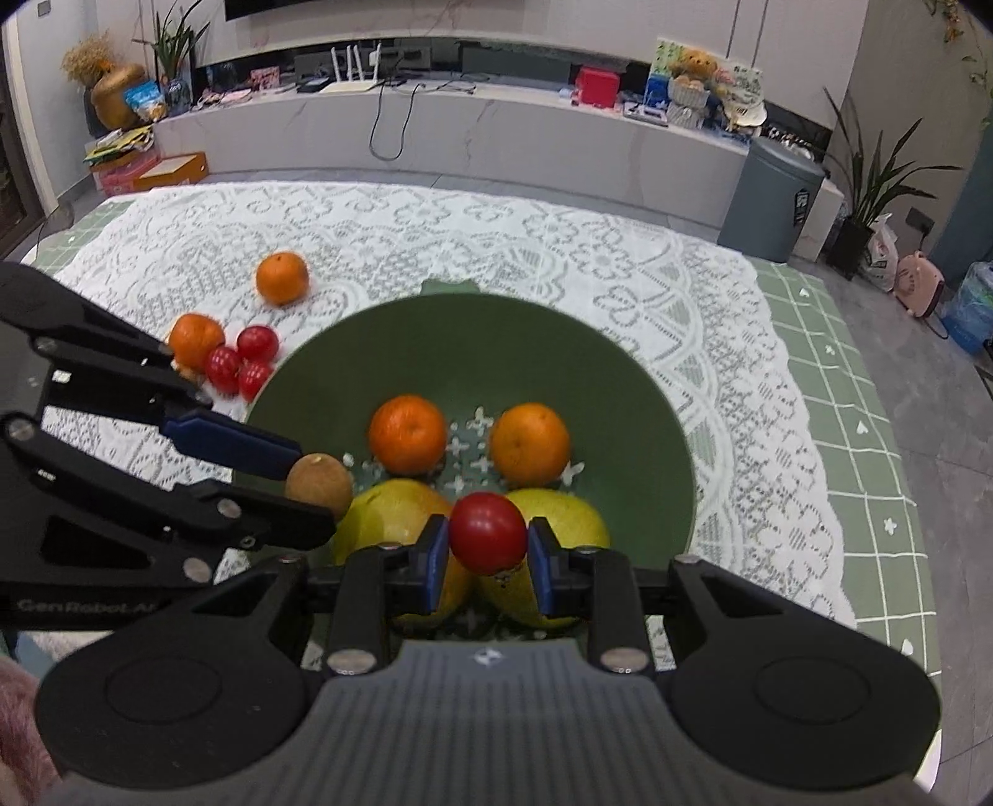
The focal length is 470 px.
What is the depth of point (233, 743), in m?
0.035
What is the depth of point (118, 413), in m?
0.118
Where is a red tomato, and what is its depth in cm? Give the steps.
Position in the image: (488, 530)
Endpoints: (487, 492), (487, 575)
Apparent size = 575 - 492 = 83 px
Physical size ≈ 2.7 cm
Depth = focal length · physical size / apparent size = 470 · 2.7 / 83 = 15.3 cm
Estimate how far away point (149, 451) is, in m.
0.259
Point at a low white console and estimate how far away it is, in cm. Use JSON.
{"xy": [498, 132], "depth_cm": 130.0}
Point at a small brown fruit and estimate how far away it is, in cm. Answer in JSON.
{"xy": [318, 480], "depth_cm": 15.5}
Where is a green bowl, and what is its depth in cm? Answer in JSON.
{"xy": [473, 354], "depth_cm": 26.1}
